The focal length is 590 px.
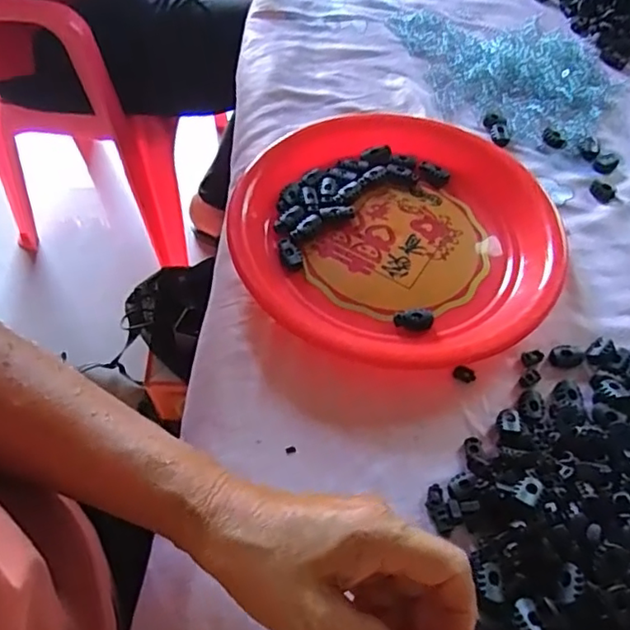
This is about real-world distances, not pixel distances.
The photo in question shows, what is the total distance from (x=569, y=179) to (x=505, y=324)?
197 millimetres

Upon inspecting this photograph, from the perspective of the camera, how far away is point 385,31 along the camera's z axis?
0.650m

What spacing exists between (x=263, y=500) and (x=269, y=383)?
132 millimetres

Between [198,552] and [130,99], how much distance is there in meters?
0.700

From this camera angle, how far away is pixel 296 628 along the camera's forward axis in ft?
0.853

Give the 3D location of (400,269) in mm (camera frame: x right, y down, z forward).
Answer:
(67, -36, 467)

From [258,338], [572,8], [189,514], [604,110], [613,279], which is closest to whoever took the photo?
[189,514]

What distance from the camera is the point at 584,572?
0.325 meters

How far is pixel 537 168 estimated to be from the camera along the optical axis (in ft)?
1.774

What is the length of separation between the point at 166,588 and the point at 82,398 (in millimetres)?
123

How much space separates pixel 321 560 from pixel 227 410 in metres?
0.157

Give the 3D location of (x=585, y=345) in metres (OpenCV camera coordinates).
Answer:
(0.200, 0.023, 0.439)

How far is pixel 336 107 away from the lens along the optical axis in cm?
57.9

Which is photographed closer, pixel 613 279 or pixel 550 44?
pixel 613 279

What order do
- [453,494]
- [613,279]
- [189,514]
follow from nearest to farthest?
[189,514]
[453,494]
[613,279]

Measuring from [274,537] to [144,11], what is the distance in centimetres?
69.2

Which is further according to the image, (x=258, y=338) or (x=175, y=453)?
(x=258, y=338)

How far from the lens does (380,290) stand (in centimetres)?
45.6

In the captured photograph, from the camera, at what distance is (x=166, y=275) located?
0.892m

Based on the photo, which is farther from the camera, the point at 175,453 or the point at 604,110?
the point at 604,110

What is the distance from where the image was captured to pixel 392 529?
275 mm

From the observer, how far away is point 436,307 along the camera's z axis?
44.9cm

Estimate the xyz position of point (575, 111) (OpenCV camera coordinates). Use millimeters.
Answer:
(252, -197, 574)
